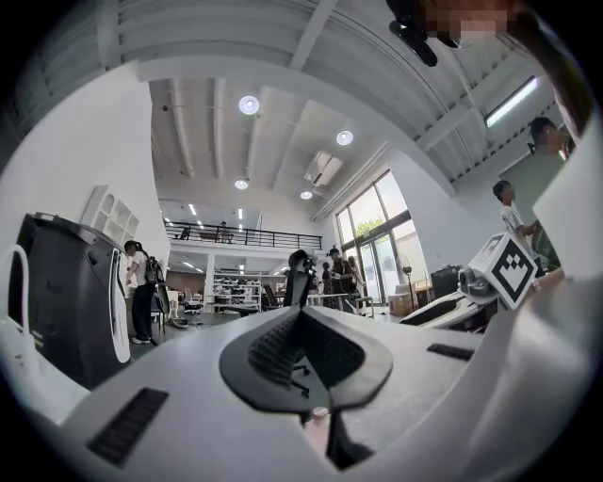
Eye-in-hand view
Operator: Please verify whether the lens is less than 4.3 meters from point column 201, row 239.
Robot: no
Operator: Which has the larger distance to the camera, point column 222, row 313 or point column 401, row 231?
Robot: point column 222, row 313
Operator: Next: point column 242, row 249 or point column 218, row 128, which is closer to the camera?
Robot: point column 218, row 128
